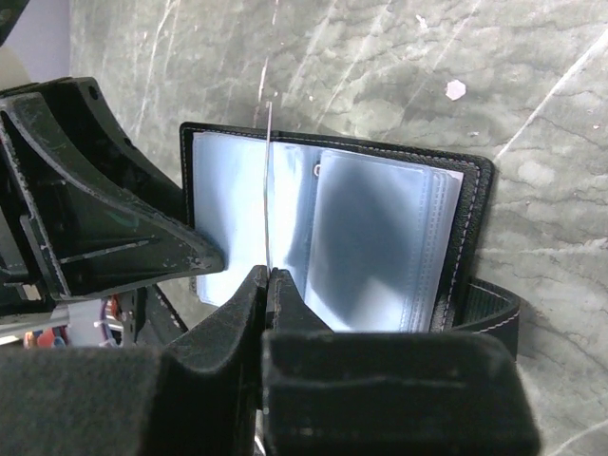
Prompt: Tell me which of point (461, 108) and point (117, 237) is more distant from the lens.
[A] point (117, 237) [B] point (461, 108)
Response: A

Prompt: In this picture, how far from the camera is point (190, 91)?
[A] 5.7 inches [B] 11.7 inches
Response: B

Prompt: Judging from the image, how far is point (14, 114) from point (190, 91)?
[A] 1.9 inches [B] 5.7 inches [C] 3.3 inches
Response: B

